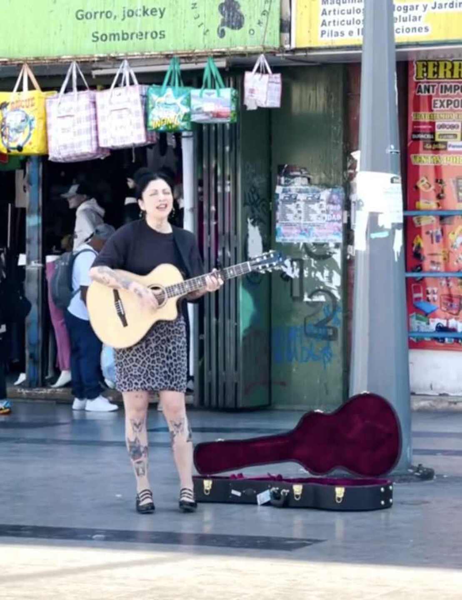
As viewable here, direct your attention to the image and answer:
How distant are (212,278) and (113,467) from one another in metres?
2.53

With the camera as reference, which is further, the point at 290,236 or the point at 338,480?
the point at 290,236

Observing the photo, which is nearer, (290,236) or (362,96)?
(362,96)

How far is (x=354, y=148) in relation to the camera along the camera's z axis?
1418 cm

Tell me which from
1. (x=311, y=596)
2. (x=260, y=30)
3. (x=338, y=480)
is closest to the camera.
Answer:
(x=311, y=596)

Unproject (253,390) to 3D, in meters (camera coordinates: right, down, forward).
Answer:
(0.20, 0.80, 14.33)

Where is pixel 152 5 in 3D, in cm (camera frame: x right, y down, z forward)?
(-67, -252, 1379)

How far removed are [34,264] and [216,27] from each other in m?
3.22

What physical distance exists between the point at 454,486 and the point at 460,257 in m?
4.65

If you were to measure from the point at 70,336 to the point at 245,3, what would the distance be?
134 inches

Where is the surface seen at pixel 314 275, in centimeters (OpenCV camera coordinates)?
(74, -22, 1434)

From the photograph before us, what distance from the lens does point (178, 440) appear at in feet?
29.4

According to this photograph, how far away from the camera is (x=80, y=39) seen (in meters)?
14.1

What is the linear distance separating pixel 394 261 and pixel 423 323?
4485 millimetres

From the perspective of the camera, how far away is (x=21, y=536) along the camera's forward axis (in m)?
8.26

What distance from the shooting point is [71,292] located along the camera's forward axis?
1438 cm

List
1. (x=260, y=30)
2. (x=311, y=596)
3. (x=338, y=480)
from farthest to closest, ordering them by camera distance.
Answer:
1. (x=260, y=30)
2. (x=338, y=480)
3. (x=311, y=596)

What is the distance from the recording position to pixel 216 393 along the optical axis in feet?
46.9

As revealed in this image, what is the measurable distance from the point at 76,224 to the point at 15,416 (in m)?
1.96

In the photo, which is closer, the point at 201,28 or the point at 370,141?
the point at 370,141

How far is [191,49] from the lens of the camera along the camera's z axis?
1364cm

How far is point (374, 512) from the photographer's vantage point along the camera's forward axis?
29.0ft

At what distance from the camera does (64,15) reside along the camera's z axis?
14172 mm
